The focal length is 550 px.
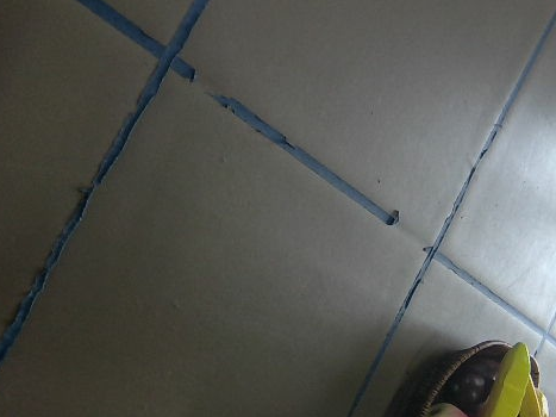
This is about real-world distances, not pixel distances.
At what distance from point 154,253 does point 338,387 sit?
28.9 centimetres

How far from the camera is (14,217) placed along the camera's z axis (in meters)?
0.367

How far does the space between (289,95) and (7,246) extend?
24.3cm

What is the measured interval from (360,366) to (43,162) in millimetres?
407

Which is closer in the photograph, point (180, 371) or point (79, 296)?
point (79, 296)

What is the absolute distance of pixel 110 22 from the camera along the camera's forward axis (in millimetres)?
373

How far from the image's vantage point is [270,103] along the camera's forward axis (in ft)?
1.516

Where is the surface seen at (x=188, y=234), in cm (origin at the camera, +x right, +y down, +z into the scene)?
(-7.1, 2.1, 44.5)

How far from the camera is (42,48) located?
353 millimetres

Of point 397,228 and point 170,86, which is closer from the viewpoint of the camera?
point 170,86

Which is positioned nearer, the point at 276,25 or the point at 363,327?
the point at 276,25

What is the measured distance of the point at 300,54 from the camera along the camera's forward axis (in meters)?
0.467

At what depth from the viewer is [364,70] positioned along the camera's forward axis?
514 millimetres

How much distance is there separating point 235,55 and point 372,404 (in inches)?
17.29

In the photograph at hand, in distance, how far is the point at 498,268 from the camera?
74.8 centimetres

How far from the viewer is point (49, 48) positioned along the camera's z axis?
35.6cm

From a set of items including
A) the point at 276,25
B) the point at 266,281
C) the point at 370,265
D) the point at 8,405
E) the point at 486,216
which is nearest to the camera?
the point at 8,405

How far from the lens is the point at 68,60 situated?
0.364 metres

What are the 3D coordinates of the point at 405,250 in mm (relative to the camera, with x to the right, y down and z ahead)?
(143, 48, 616)

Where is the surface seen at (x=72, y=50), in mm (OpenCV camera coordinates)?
(-130, -100, 364)

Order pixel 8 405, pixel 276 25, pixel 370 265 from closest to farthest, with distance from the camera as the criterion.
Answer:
pixel 8 405 < pixel 276 25 < pixel 370 265

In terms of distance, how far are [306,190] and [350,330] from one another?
7.09 inches

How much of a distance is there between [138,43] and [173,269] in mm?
171
